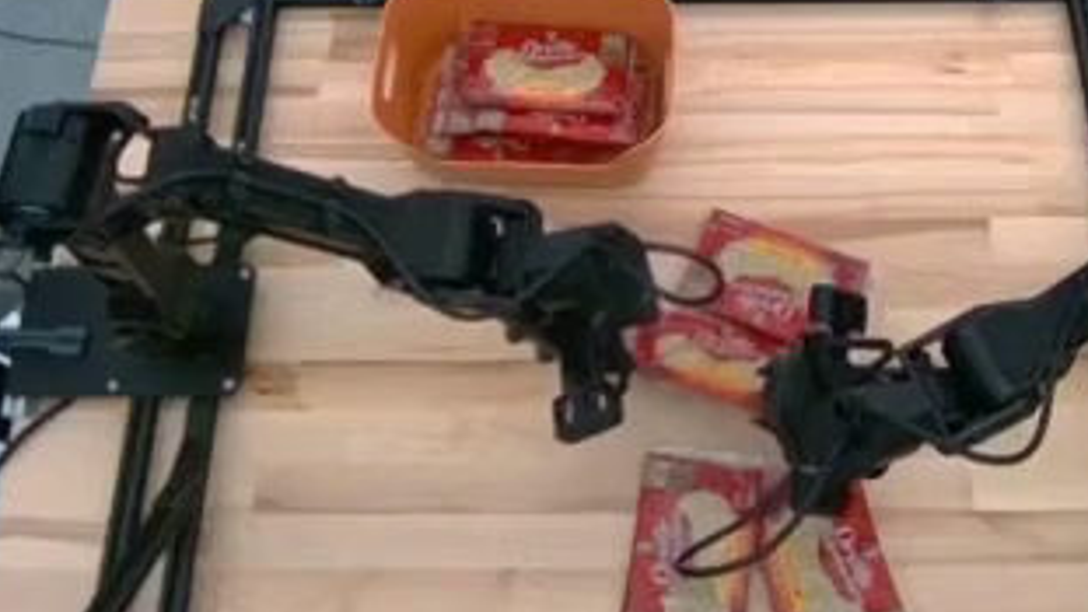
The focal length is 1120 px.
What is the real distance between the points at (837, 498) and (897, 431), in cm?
14.3
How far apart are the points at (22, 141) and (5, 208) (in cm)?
4.2
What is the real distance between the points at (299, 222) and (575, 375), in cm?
26.6
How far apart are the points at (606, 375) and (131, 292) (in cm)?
37.0
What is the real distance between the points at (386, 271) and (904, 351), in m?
0.364
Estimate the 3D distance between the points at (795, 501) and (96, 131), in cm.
56.3
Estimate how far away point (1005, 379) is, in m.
0.748
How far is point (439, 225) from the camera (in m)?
0.759
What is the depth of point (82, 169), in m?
0.685
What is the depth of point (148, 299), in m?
0.867
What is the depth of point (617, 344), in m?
0.901
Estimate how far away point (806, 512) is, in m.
0.858
